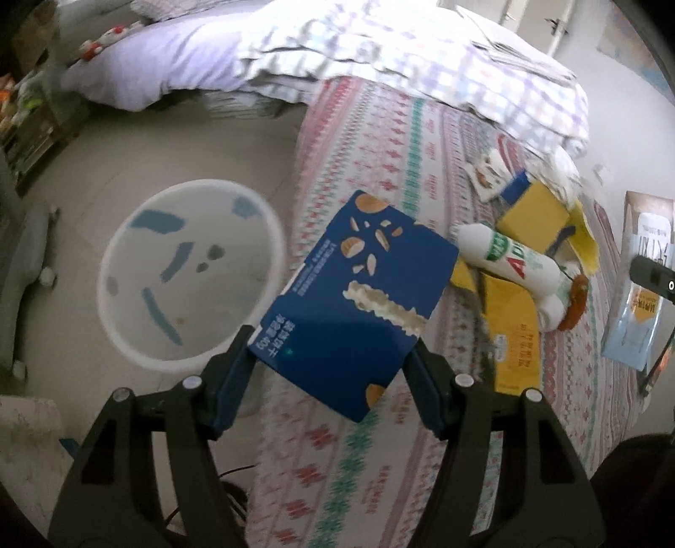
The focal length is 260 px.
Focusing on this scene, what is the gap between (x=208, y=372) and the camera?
81 mm

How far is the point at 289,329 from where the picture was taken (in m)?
0.100

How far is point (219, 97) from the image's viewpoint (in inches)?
26.91

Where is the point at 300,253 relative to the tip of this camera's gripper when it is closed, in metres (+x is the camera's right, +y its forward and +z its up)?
(-0.021, 0.068, 0.044)

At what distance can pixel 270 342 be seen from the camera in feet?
0.324

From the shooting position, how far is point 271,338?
99 millimetres

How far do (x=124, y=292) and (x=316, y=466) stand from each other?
23.2 cm

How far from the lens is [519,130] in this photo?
29.8 cm

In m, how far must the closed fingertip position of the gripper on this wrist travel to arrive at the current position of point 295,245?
0.091

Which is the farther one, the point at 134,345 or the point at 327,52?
the point at 327,52

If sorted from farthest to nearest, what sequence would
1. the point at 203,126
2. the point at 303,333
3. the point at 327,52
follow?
the point at 203,126 → the point at 327,52 → the point at 303,333

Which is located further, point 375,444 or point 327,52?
point 327,52

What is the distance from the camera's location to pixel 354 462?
0.129 metres

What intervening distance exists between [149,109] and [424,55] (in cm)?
113.2

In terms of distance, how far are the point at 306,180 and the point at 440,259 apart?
0.560 feet

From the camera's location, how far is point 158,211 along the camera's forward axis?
0.750 feet

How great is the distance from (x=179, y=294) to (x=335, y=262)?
0.281 m

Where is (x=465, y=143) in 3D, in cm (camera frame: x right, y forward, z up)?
(20.3, 31.4, 18.1)

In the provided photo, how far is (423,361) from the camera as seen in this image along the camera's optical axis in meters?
0.087

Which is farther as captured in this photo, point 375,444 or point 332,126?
point 332,126

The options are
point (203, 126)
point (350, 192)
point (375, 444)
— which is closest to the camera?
point (375, 444)

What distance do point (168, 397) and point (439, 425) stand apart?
0.083 meters

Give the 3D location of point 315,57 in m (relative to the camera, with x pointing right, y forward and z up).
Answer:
(-0.020, 0.329, 0.346)

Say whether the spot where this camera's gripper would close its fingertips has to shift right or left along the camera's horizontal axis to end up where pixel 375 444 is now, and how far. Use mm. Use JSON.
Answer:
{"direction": "right", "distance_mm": 31}

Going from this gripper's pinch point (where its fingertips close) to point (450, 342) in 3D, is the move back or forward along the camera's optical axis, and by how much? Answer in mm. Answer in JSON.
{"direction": "forward", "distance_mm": 45}

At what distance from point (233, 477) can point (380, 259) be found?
1.554ft

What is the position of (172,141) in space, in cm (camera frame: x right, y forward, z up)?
(-53.1, 70.2, 42.5)
